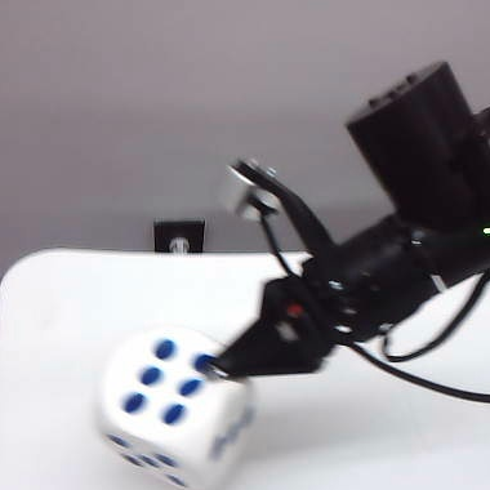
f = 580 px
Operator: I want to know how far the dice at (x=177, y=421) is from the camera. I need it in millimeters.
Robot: about 340 mm
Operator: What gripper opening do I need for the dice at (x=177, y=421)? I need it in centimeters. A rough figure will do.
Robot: about 11 cm
